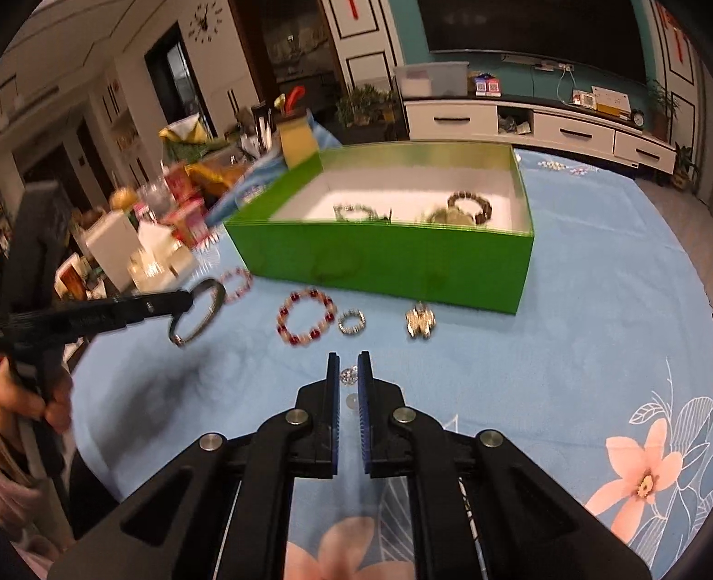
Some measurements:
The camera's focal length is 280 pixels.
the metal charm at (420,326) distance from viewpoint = 19.7 cm.
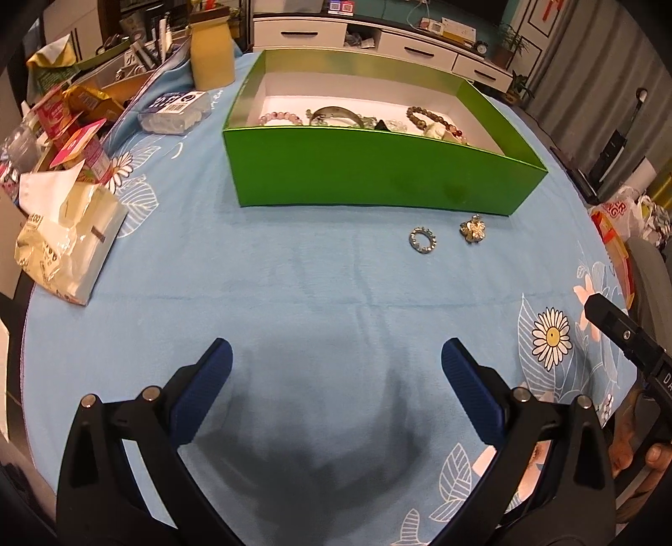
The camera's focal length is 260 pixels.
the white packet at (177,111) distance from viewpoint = 20.9 cm.
